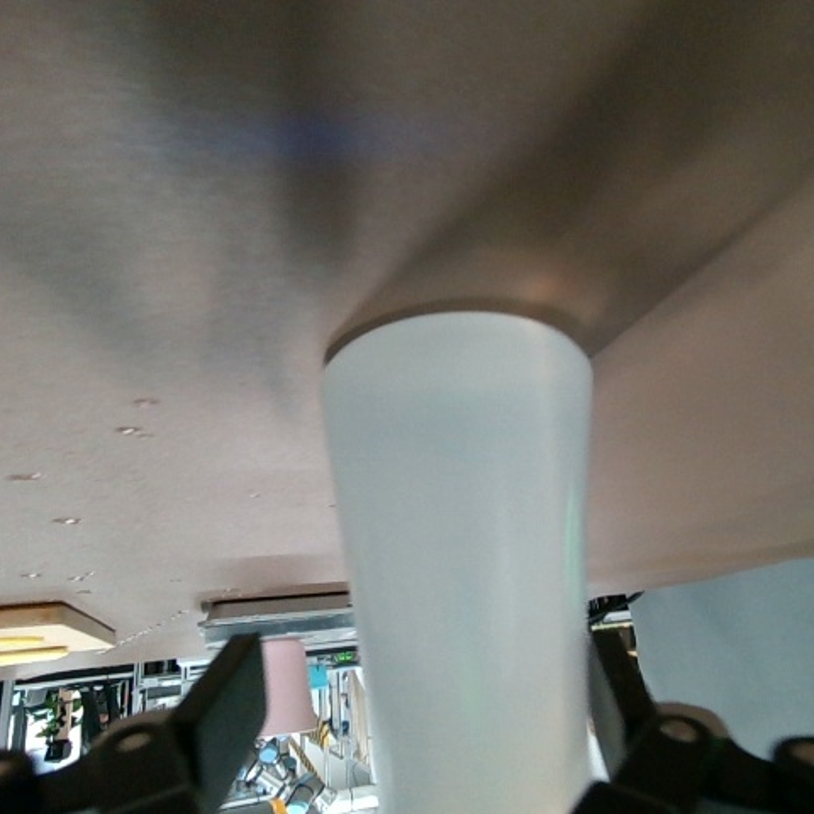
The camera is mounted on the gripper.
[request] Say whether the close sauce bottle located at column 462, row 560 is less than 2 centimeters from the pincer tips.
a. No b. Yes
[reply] a
